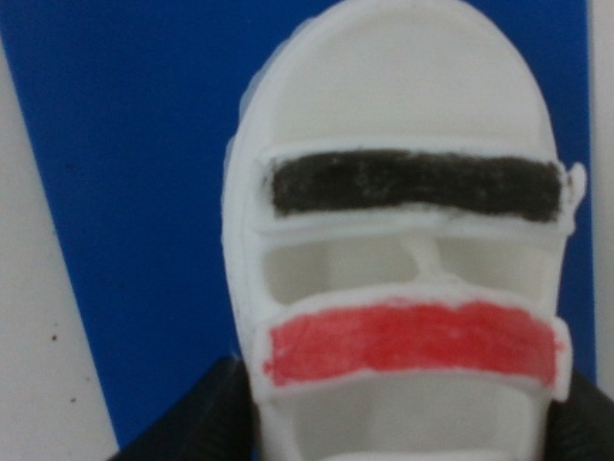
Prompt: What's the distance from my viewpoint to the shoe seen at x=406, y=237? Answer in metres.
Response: 0.091 metres

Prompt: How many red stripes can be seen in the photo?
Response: There is one red stripe.

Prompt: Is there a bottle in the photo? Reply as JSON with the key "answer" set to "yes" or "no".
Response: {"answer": "no"}

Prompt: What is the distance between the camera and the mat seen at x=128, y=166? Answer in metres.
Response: 0.140 metres

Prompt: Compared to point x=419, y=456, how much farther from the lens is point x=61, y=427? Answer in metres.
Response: 0.059 metres

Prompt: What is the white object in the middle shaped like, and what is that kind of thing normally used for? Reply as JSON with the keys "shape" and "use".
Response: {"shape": "shoe", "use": "wearing on the foot"}

